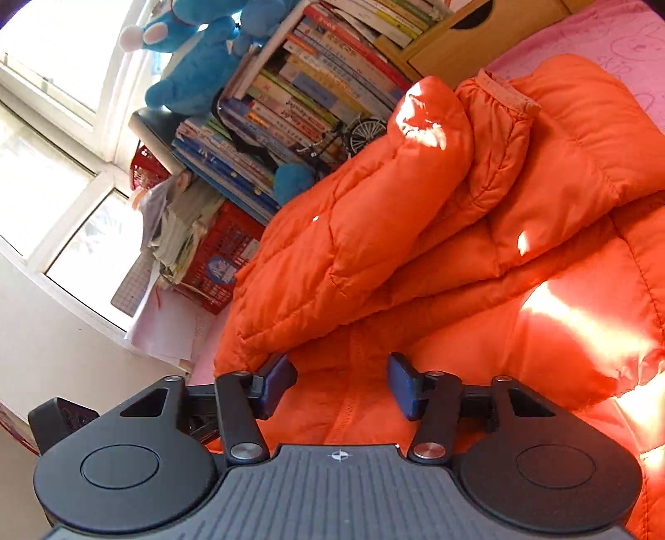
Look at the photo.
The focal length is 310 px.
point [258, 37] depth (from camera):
35 cm
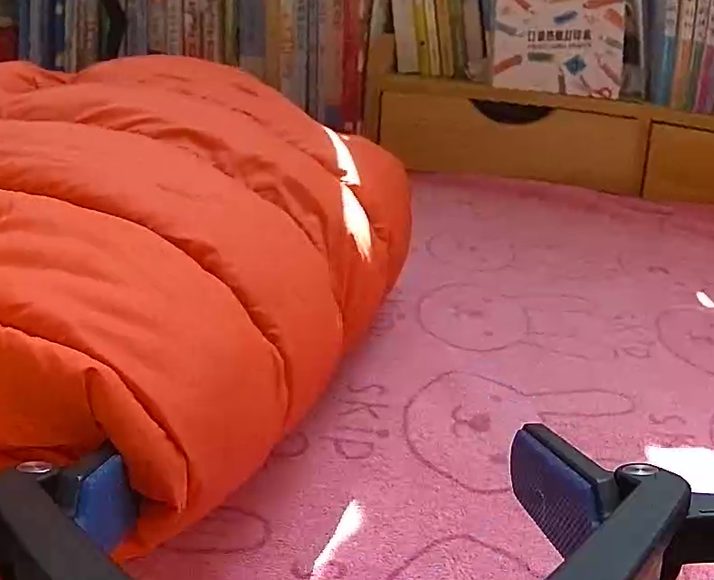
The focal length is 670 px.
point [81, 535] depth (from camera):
7 cm
